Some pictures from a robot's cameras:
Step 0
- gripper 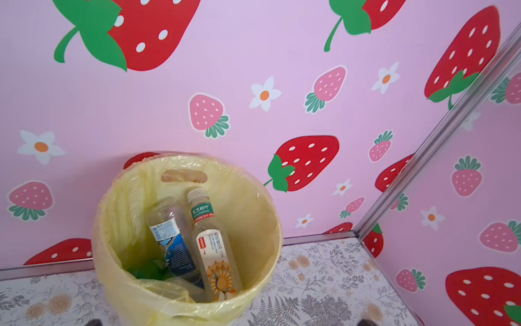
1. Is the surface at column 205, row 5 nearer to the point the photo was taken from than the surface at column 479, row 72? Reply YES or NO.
YES
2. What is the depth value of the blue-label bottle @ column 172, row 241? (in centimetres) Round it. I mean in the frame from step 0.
44
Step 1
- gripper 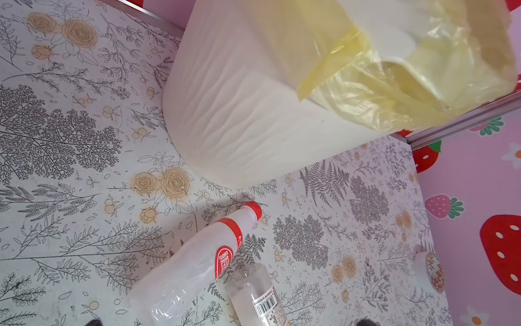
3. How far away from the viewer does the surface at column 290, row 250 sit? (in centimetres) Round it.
43
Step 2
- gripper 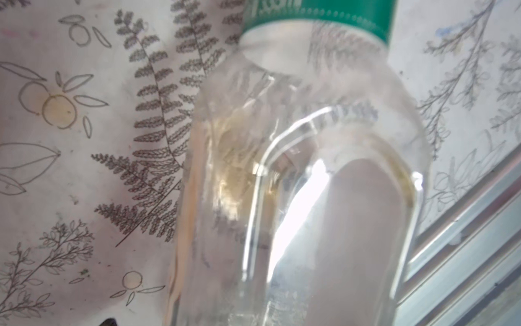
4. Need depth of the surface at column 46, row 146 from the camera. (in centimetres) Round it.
8
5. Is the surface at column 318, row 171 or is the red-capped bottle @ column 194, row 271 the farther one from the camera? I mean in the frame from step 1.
surface at column 318, row 171
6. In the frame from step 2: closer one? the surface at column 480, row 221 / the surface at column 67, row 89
surface at column 67, row 89
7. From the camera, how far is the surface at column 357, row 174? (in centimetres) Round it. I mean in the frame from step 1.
62
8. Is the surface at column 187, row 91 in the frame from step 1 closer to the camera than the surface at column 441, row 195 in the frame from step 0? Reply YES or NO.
YES
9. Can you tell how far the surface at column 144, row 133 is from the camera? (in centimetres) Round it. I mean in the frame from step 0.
45
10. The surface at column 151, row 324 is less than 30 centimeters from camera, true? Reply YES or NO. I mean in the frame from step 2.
YES
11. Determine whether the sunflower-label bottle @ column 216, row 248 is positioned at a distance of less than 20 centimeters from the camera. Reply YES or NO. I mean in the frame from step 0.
NO
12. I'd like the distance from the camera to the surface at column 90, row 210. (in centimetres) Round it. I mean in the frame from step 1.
27
